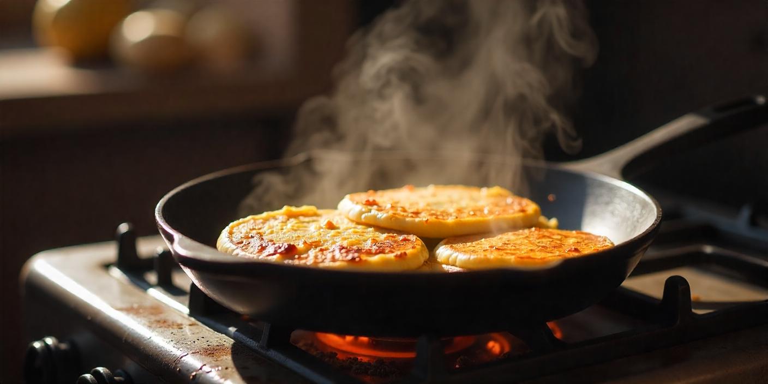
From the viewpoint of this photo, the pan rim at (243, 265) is 528 millimetres away.
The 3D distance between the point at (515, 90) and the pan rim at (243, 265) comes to 568 millimetres.
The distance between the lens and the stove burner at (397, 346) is 628 millimetres.
